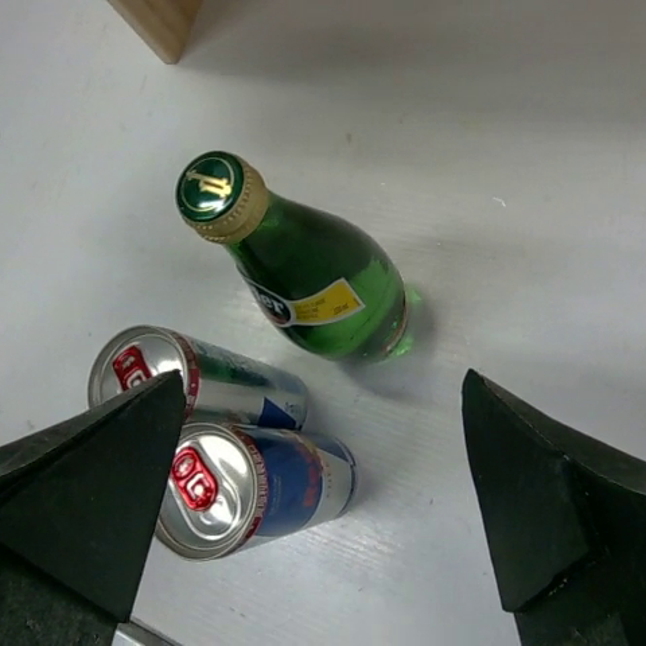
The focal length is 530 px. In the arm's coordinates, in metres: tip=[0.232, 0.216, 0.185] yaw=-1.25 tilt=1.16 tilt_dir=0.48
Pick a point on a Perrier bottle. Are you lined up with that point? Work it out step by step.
Perrier bottle: pixel (318, 275)
Spot straight below the gripper: (436, 424)
Gap right in the image ≈ -0.021 m
Gap up in the image ≈ 0.051 m
Image right, in the arm's axes = (cos(yaw), sin(yaw)) = (cos(-1.25), sin(-1.25)) = (0.315, -0.949)
Image up, in the arm's axes = (-sin(yaw), cos(yaw)) = (0.949, 0.315)
Move = gap right × image right + gap up × image up = -0.021 × (0.315, -0.949) + 0.051 × (0.949, 0.315) = (0.042, 0.036) m
Goal = tip + move = (0.232, 0.216) + (0.042, 0.036) = (0.274, 0.252) m
Length of the move = √(0.042² + 0.036²) = 0.055 m
Lined up (within 0.02 m)? 0.055 ≥ 0.02, so no
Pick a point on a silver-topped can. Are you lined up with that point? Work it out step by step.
Silver-topped can: pixel (230, 386)
Spot straight below the gripper: (436, 424)
Gap right in the image ≈ -0.073 m
Gap up in the image ≈ 0.012 m
Image right, in the arm's axes = (cos(yaw), sin(yaw)) = (cos(-1.25), sin(-1.25)) = (0.315, -0.949)
Image up, in the arm's axes = (-sin(yaw), cos(yaw)) = (0.949, 0.315)
Move = gap right × image right + gap up × image up = -0.073 × (0.315, -0.949) + 0.012 × (0.949, 0.315) = (-0.012, 0.073) m
Goal = tip + move = (0.232, 0.216) + (-0.012, 0.073) = (0.220, 0.289) m
Length of the move = √((-0.012)² + 0.073²) = 0.074 m
Lined up (within 0.02 m)? 0.074 ≥ 0.02, so no
